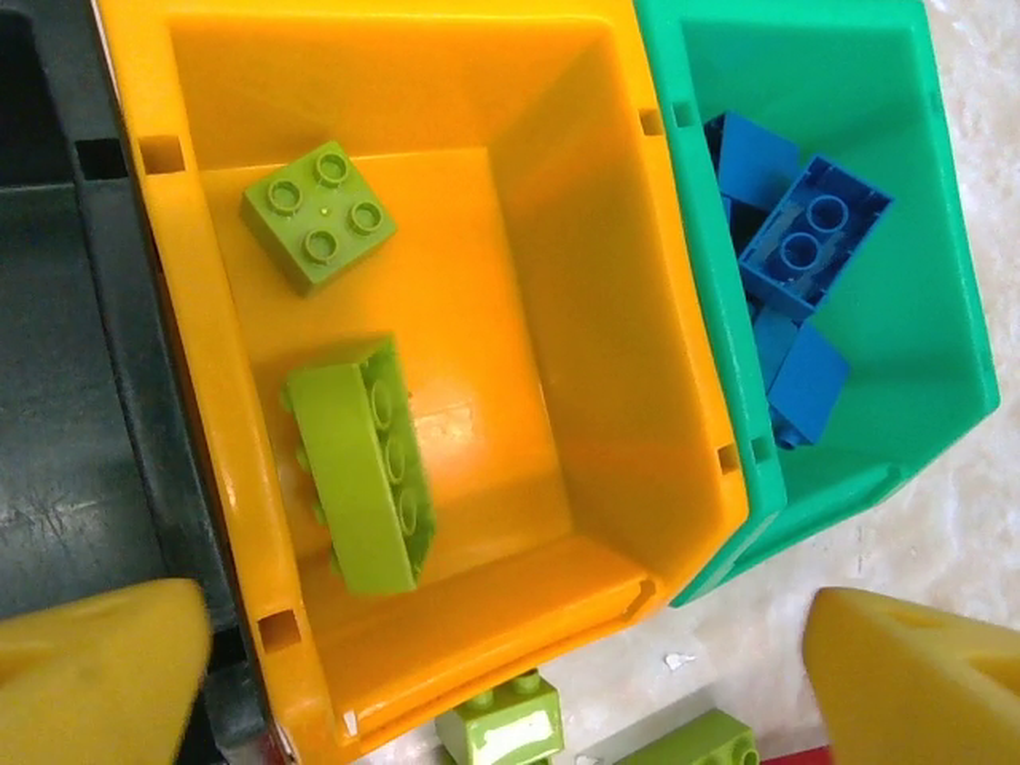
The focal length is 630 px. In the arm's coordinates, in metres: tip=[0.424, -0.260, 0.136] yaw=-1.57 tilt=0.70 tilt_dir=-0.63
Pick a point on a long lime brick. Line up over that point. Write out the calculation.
Long lime brick: at (364, 462)
Where the gripper would land: (374, 544)
Gap right in the picture ≈ -0.005 m
Gap up in the picture ≈ 0.021 m
Picture right, in the arm's axes = (cos(yaw), sin(yaw)) = (cos(-1.57), sin(-1.57)) = (0.001, -1.000)
Picture up, in the arm's axes = (-sin(yaw), cos(yaw)) = (1.000, 0.001)
Move = gap right · picture right + gap up · picture up = -0.005 · (0.001, -1.000) + 0.021 · (1.000, 0.001) = (0.021, 0.005) m
Target = tip + move = (0.424, -0.260) + (0.021, 0.005) = (0.445, -0.255) m
Length of the move = √(0.021² + 0.005²) = 0.022 m
Lined up to begin with (within 0.02 m)? 0.022 ≥ 0.02, so no
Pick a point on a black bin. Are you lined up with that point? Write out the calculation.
Black bin: at (64, 415)
Where the gripper would land: (374, 544)
Gap right in the picture ≈ -0.076 m
Gap up in the picture ≈ 0.033 m
Picture right, in the arm's axes = (cos(yaw), sin(yaw)) = (cos(-1.57), sin(-1.57)) = (0.001, -1.000)
Picture up, in the arm's axes = (-sin(yaw), cos(yaw)) = (1.000, 0.001)
Move = gap right · picture right + gap up · picture up = -0.076 · (0.001, -1.000) + 0.033 · (1.000, 0.001) = (0.033, 0.076) m
Target = tip + move = (0.424, -0.260) + (0.033, 0.076) = (0.457, -0.184) m
Length of the move = √(0.033² + 0.076²) = 0.083 m
Lined up (within 0.02 m)? 0.083 ≥ 0.02, so no
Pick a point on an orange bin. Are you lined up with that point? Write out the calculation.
Orange bin: at (614, 319)
Where the gripper would land: (374, 544)
Gap right in the picture ≈ 0.064 m
Gap up in the picture ≈ 0.062 m
Picture right, in the arm's axes = (cos(yaw), sin(yaw)) = (cos(-1.57), sin(-1.57)) = (0.001, -1.000)
Picture up, in the arm's axes = (-sin(yaw), cos(yaw)) = (1.000, 0.001)
Move = gap right · picture right + gap up · picture up = 0.064 · (0.001, -1.000) + 0.062 · (1.000, 0.001) = (0.062, -0.064) m
Target = tip + move = (0.424, -0.260) + (0.062, -0.064) = (0.486, -0.324) m
Length of the move = √(0.062² + (-0.064)²) = 0.089 m
Lined up (within 0.02 m)? 0.089 ≥ 0.02, so no
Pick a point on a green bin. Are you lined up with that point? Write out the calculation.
Green bin: at (917, 343)
Where the gripper would land: (374, 544)
Gap right in the picture ≈ 0.191 m
Gap up in the picture ≈ 0.064 m
Picture right, in the arm's axes = (cos(yaw), sin(yaw)) = (cos(-1.57), sin(-1.57)) = (0.001, -1.000)
Picture up, in the arm's axes = (-sin(yaw), cos(yaw)) = (1.000, 0.001)
Move = gap right · picture right + gap up · picture up = 0.191 · (0.001, -1.000) + 0.064 · (1.000, 0.001) = (0.064, -0.191) m
Target = tip + move = (0.424, -0.260) + (0.064, -0.191) = (0.488, -0.451) m
Length of the move = √(0.064² + (-0.191)²) = 0.201 m
Lined up (within 0.02 m)? 0.201 ≥ 0.02, so no
